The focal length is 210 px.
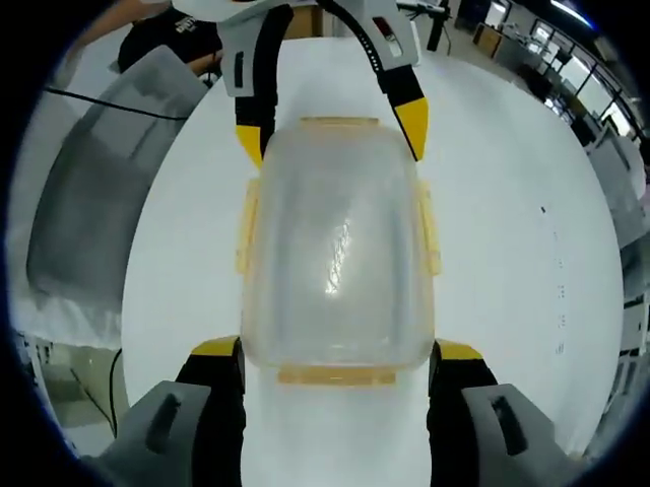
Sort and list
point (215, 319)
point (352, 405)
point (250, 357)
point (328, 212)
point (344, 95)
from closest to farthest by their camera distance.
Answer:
point (250, 357) < point (328, 212) < point (352, 405) < point (215, 319) < point (344, 95)

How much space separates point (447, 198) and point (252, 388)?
28.2 centimetres

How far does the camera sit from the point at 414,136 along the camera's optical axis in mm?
129

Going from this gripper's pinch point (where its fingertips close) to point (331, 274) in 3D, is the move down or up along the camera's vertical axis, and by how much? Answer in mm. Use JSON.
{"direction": "up", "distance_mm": 40}

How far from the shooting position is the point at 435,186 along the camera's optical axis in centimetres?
21.7

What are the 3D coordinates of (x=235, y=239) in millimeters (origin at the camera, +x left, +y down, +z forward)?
(99, -7, 201)

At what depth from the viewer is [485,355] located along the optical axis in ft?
0.531

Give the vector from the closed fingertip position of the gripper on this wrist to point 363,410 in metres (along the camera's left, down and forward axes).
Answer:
(-0.016, 0.093, 0.025)

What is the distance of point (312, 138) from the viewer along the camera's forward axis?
0.145 m

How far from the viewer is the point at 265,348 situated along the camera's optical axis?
0.103 metres

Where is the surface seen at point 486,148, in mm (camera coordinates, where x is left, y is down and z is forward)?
(-235, -150, 240)

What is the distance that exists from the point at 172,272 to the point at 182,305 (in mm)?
41

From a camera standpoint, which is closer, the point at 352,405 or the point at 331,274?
the point at 331,274

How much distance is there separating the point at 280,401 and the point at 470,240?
249mm

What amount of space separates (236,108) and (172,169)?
0.642 feet

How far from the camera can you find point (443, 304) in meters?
0.180

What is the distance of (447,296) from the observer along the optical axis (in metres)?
0.182

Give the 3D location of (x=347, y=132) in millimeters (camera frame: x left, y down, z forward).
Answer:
(-11, -88, 147)

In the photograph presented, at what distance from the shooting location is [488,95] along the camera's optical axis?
299 millimetres

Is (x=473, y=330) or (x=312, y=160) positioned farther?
(x=473, y=330)

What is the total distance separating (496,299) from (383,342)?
0.168 metres

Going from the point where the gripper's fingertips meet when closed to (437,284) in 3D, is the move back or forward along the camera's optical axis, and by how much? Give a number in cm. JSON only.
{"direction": "forward", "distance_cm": 5.8}

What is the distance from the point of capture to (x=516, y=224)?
204 millimetres

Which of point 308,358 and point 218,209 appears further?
point 218,209

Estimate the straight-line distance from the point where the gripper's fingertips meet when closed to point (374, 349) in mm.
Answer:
28

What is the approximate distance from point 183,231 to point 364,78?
14.33 inches

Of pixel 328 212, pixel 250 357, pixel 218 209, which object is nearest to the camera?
pixel 250 357
